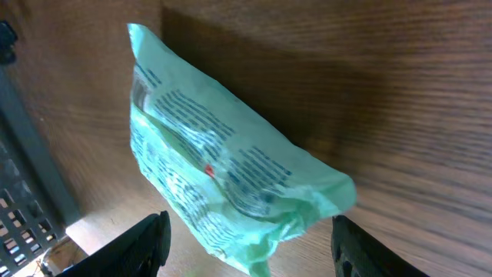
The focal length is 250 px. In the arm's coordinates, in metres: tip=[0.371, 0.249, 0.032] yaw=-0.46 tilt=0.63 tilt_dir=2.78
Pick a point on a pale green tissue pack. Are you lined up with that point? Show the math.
Pale green tissue pack: at (248, 189)
Spot straight below the gripper: (243, 228)
Offset right in the picture ≈ 0.000 m
Offset up in the picture ≈ 0.017 m
Picture right, in the arm's axes = (cos(yaw), sin(yaw)) = (cos(-0.46), sin(-0.46)) = (0.896, -0.444)
Picture up, in the arm's axes = (-sin(yaw), cos(yaw)) = (0.444, 0.896)
Move = offset right × picture right + offset up × picture up = 0.000 × (0.896, -0.444) + 0.017 × (0.444, 0.896) = (0.008, 0.015) m
Target = tip + move = (0.371, 0.249) + (0.008, 0.015) = (0.379, 0.264) m
Length of the move = √(0.008² + 0.015²) = 0.017 m
Lined up (within 0.02 m)? 0.017 < 0.02, so yes
